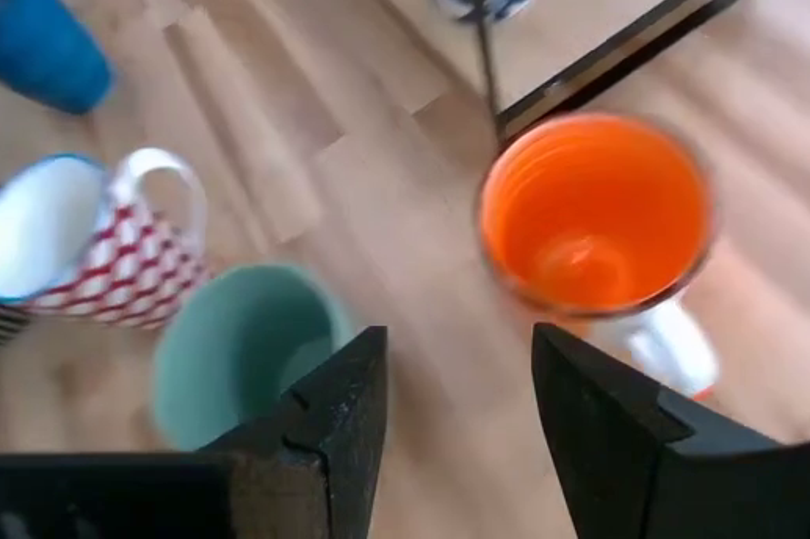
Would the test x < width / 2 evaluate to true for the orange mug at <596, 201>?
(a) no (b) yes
(a) no
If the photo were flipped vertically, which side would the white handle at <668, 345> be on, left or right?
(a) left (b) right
(b) right
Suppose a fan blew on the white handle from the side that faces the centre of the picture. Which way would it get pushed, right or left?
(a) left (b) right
(b) right
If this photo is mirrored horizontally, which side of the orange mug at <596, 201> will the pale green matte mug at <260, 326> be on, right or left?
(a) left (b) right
(b) right
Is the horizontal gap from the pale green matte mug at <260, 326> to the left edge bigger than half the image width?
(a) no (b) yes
(a) no
